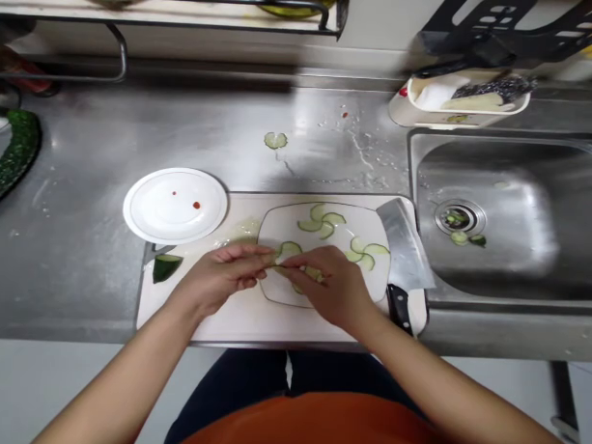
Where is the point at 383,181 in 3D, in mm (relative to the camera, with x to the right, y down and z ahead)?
(138, -86, 489)

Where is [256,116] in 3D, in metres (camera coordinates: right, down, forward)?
(-0.066, -0.234, 0.478)

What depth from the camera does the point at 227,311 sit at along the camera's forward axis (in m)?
0.45

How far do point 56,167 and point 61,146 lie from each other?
0.05m

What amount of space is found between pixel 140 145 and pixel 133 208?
14.6 centimetres

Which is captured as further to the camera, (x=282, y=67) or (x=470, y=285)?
(x=470, y=285)

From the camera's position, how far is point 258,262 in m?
0.37

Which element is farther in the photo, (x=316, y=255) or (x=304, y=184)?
(x=304, y=184)

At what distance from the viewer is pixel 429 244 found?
707 mm

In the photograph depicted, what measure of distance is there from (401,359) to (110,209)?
0.45m

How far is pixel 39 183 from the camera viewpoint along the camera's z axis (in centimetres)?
45.4

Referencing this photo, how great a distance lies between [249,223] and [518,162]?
0.60m

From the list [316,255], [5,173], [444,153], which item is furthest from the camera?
[444,153]

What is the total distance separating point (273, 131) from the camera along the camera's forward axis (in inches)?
18.80

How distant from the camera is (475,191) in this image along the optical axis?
70.8 centimetres

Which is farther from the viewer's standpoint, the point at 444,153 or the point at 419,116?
the point at 444,153

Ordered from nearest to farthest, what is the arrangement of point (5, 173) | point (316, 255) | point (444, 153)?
1. point (316, 255)
2. point (5, 173)
3. point (444, 153)

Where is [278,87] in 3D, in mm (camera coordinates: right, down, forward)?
(-29, -302, 474)

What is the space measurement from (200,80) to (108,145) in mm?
212

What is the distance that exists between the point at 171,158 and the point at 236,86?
19.9cm

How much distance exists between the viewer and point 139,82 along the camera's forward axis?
1.516 feet

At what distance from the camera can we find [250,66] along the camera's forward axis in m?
0.44

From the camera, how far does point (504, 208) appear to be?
719 millimetres
